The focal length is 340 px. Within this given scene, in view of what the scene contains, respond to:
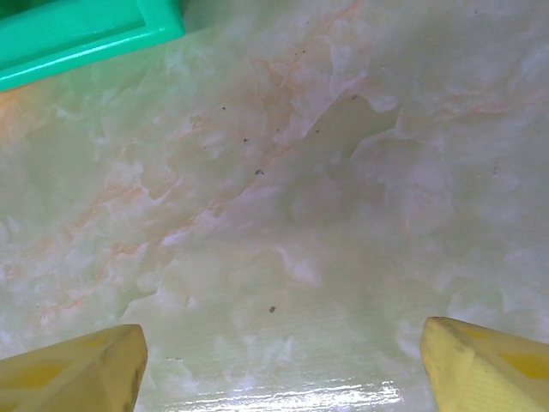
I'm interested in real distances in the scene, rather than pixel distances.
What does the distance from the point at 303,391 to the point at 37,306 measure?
169 mm

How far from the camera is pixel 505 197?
0.153 meters

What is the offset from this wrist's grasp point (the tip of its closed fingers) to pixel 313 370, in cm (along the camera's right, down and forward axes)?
(1.7, 4.6, 7.4)

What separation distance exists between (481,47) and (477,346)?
148mm

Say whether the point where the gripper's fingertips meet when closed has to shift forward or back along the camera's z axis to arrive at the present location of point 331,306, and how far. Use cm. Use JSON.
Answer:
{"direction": "forward", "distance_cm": 7.4}

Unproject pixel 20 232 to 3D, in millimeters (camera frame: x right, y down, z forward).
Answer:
(-163, 16, 210)

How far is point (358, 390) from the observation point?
0.532 ft

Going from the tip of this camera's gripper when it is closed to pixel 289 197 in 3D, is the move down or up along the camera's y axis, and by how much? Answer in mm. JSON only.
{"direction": "up", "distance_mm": 41}

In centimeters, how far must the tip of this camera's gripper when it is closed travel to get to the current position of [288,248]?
8.2

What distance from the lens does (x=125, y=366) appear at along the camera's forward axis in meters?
0.084

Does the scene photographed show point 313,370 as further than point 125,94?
No

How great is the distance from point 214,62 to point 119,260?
0.126 m

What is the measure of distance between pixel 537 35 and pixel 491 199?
0.079 metres

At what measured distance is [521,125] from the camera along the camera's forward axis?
0.153 meters

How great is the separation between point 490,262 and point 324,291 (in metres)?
0.078

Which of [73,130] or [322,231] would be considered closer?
[322,231]

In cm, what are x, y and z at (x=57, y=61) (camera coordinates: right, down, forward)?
(-11.3, -7.5, 17.0)

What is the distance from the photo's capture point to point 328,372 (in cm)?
16.6

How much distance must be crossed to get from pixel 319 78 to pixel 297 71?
0.013m

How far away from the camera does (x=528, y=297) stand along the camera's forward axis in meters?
0.149

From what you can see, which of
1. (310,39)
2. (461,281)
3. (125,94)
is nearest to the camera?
(461,281)

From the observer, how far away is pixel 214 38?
0.188 m

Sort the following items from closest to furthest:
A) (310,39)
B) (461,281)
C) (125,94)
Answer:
(461,281) < (310,39) < (125,94)

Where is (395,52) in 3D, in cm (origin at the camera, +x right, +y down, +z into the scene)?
(5.9, -7.7, 16.6)

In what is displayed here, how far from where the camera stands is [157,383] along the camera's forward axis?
0.185 meters

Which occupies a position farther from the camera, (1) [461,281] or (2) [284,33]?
(2) [284,33]

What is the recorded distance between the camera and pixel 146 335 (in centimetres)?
18.8
